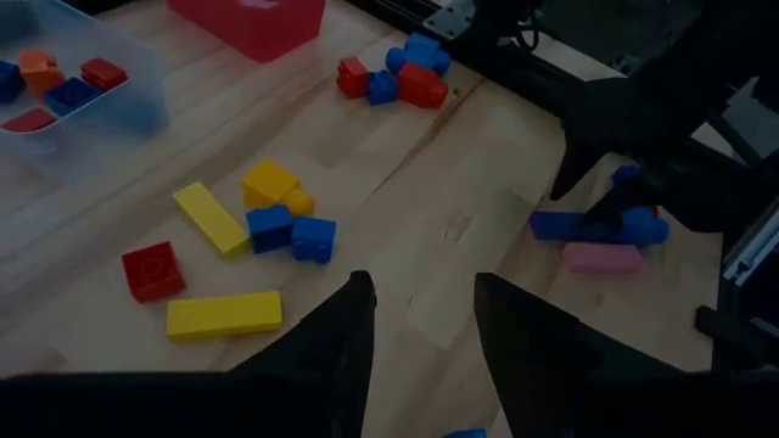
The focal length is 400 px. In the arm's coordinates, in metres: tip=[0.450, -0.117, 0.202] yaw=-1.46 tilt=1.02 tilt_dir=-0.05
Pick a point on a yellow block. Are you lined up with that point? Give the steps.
Yellow block: pixel (239, 314)
Going straight down, the gripper lands at: (334, 425)
Offset right in the image ≈ -0.074 m
Offset up in the image ≈ 0.064 m
Image right, in the arm's axes = (cos(yaw), sin(yaw)) = (cos(-1.46), sin(-1.46)) = (0.111, -0.994)
Image up, in the arm's axes = (-sin(yaw), cos(yaw)) = (0.994, 0.111)
Move = offset right × image right + offset up × image up = -0.074 × (0.111, -0.994) + 0.064 × (0.994, 0.111) = (0.055, 0.081) m
New position = tip + move = (0.450, -0.117) + (0.055, 0.081) = (0.505, -0.036) m
Length of the move = √(0.055² + 0.081²) = 0.098 m
Lined up (within 0.02 m)? 0.098 ≥ 0.02, so no
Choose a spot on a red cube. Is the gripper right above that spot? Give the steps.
Red cube: pixel (155, 280)
Going straight down, the gripper lands at: (334, 425)
Offset right in the image ≈ -0.135 m
Offset up in the image ≈ 0.080 m
Image right, in the arm's axes = (cos(yaw), sin(yaw)) = (cos(-1.46), sin(-1.46)) = (0.111, -0.994)
Image up, in the arm's axes = (-sin(yaw), cos(yaw)) = (0.994, 0.111)
Move = offset right × image right + offset up × image up = -0.135 × (0.111, -0.994) + 0.080 × (0.994, 0.111) = (0.065, 0.143) m
New position = tip + move = (0.450, -0.117) + (0.065, 0.143) = (0.515, 0.026) m
Length of the move = √(0.065² + 0.143²) = 0.157 m
Lined up (within 0.02 m)? 0.157 ≥ 0.02, so no
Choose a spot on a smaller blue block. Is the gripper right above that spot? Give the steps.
Smaller blue block: pixel (74, 91)
Going straight down, the gripper lands at: (334, 425)
Offset right in the image ≈ -0.255 m
Offset up in the image ≈ 0.247 m
Image right, in the arm's axes = (cos(yaw), sin(yaw)) = (cos(-1.46), sin(-1.46)) = (0.111, -0.994)
Image up, in the arm's axes = (-sin(yaw), cos(yaw)) = (0.994, 0.111)
Move = offset right × image right + offset up × image up = -0.255 × (0.111, -0.994) + 0.247 × (0.994, 0.111) = (0.217, 0.281) m
New position = tip + move = (0.450, -0.117) + (0.217, 0.281) = (0.667, 0.164) m
Length of the move = √(0.217² + 0.281²) = 0.355 m
Lined up (within 0.02 m)? 0.355 ≥ 0.02, so no
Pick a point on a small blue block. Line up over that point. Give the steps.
Small blue block: pixel (269, 220)
Going straight down, the gripper lands at: (334, 425)
Offset right in the image ≈ -0.067 m
Offset up in the image ≈ 0.133 m
Image right, in the arm's axes = (cos(yaw), sin(yaw)) = (cos(-1.46), sin(-1.46)) = (0.111, -0.994)
Image up, in the arm's axes = (-sin(yaw), cos(yaw)) = (0.994, 0.111)
Move = offset right × image right + offset up × image up = -0.067 × (0.111, -0.994) + 0.133 × (0.994, 0.111) = (0.125, 0.081) m
New position = tip + move = (0.450, -0.117) + (0.125, 0.081) = (0.575, -0.036) m
Length of the move = √(0.125² + 0.081²) = 0.149 m
Lined up already (within 0.02 m)? 0.149 ≥ 0.02, so no
